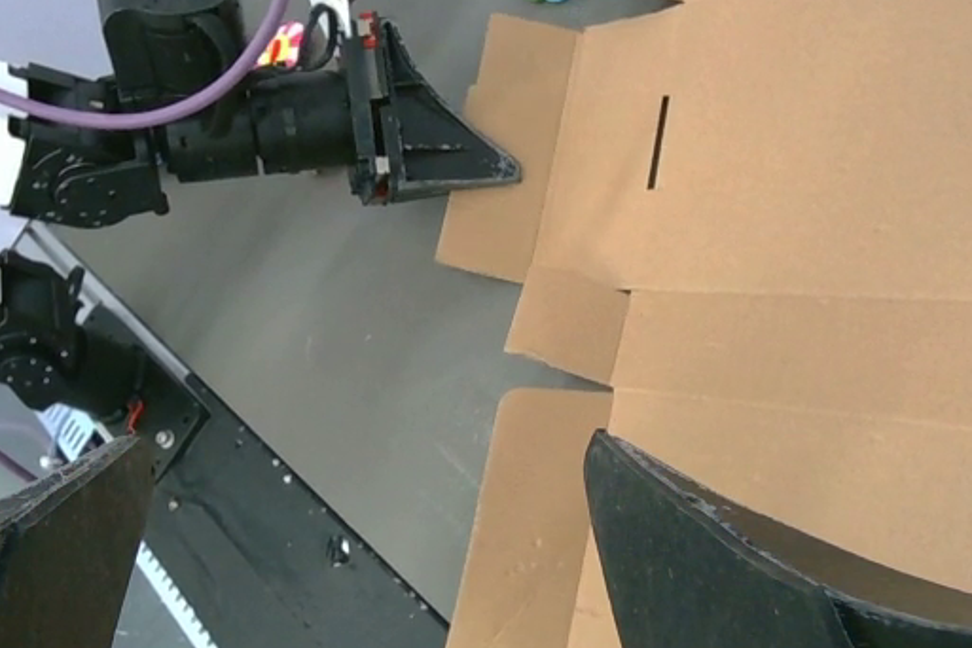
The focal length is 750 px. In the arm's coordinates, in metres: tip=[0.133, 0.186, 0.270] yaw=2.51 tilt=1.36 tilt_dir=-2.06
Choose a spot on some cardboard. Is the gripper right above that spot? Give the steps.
Cardboard: pixel (804, 268)
Going straight down, the gripper lands at: (661, 594)
Offset right in the image ≈ 0.093 m
Offset up in the image ≈ 0.149 m
Image right, in the arm's axes = (cos(yaw), sin(yaw)) = (cos(2.51), sin(2.51)) = (-0.807, 0.590)
Image up, in the arm's axes = (-sin(yaw), cos(yaw)) = (-0.590, -0.807)
Move = offset right × image right + offset up × image up = 0.093 × (-0.807, 0.590) + 0.149 × (-0.590, -0.807) = (-0.163, -0.065) m
Goal = tip + move = (0.133, 0.186) + (-0.163, -0.065) = (-0.030, 0.121) m
Length of the move = √((-0.163)² + (-0.065)²) = 0.175 m
Lined up (within 0.02 m)? 0.175 ≥ 0.02, so no
